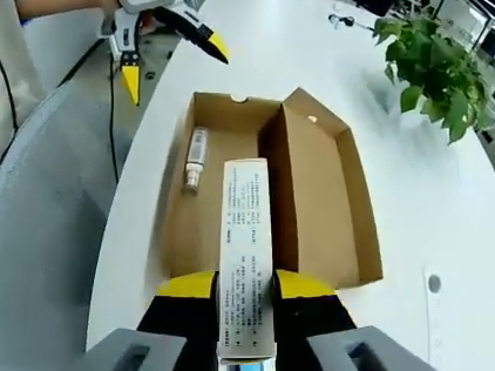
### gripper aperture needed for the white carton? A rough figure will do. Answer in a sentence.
Width-wise, the white carton comes in at 3 cm.

